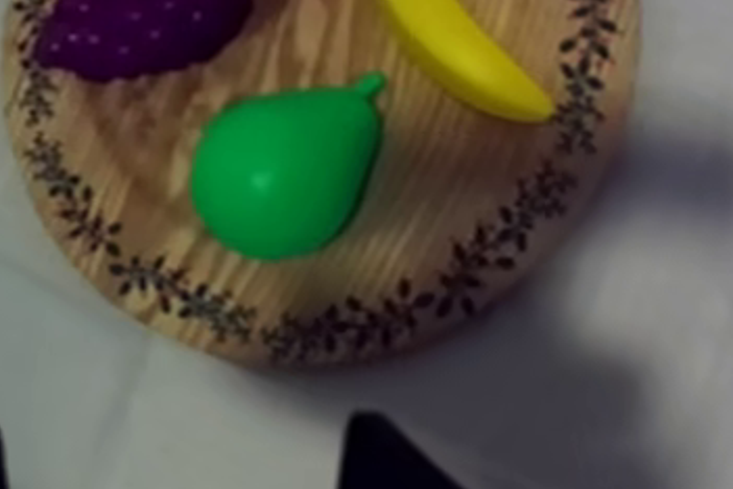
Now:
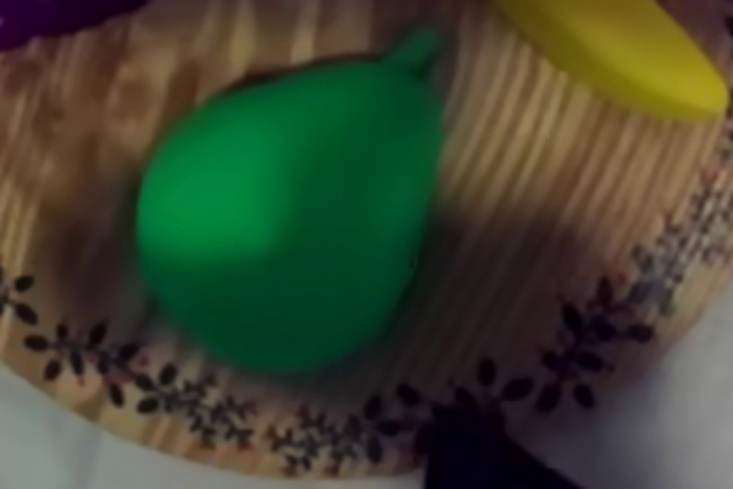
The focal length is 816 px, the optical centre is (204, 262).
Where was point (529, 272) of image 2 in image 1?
[432, 223]
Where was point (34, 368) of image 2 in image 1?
[112, 288]
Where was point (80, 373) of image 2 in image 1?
[143, 289]
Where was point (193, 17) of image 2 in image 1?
[241, 68]
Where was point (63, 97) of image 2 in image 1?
[157, 112]
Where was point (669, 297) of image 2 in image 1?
[523, 239]
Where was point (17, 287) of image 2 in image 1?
[110, 231]
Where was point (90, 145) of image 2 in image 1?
[170, 143]
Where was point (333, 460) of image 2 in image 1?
[302, 350]
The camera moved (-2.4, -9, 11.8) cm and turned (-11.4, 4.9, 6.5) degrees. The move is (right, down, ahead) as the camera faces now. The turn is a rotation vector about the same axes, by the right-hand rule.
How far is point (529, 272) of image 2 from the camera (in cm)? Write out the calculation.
Same point in image 1: (432, 223)
Lens distortion: too large to triangulate
Estimated depth ≈ 19.5 cm
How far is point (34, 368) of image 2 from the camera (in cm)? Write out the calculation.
Same point in image 1: (112, 288)
Lens distortion: small
Without the rotation = (112, 288) rotated by (11.4, -4.9, -6.5) degrees = (33, 139)
Parallax in y = 139 - 368 = -229 px
Pixels from centre = 139 - 262 = -123 px
Depth = (focal length × move down - pixels from centre × move ahead) / parallax = (816 × (-9) - (-123) × 11.8) / (-229) = (-7344 - (-1451.4)) / (-229) = -5892.6 / (-229) = 25.7 cm
